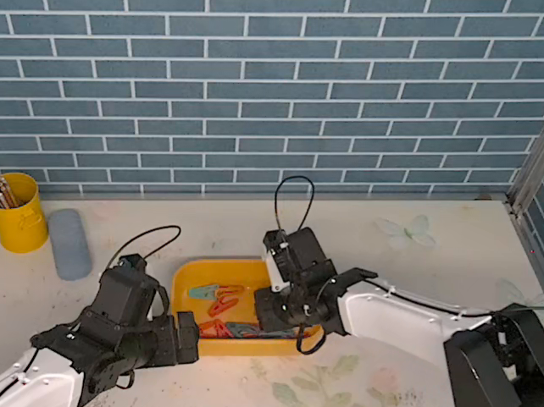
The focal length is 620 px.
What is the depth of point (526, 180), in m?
1.226
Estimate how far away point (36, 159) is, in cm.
119.8
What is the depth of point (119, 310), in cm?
67.6
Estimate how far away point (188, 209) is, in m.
1.213
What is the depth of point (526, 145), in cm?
118.4
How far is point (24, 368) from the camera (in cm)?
57.1
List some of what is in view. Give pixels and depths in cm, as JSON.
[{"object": "blue-grey fabric case", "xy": [70, 249], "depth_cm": 112.0}, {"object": "yellow pen cup", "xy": [22, 227], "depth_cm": 107.7}]
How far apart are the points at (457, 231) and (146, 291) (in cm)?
74.4
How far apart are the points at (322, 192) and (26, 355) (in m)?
0.820
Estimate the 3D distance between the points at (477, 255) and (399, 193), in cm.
20.1
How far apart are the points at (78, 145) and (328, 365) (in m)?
0.606
